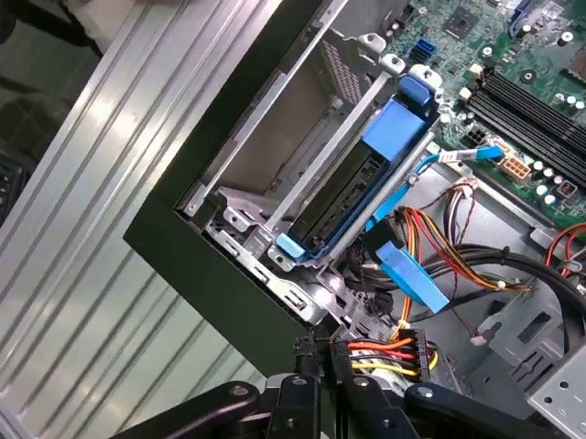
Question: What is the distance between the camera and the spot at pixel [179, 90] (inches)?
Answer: 15.6 inches

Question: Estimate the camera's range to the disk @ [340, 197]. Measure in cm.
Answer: 20.0 centimeters

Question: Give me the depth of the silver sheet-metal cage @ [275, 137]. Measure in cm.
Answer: 28.9 centimeters

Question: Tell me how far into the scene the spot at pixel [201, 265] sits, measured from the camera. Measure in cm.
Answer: 20.1 centimeters

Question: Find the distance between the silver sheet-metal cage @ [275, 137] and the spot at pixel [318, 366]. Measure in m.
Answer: 0.197 meters

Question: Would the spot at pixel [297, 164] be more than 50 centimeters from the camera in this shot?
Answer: no

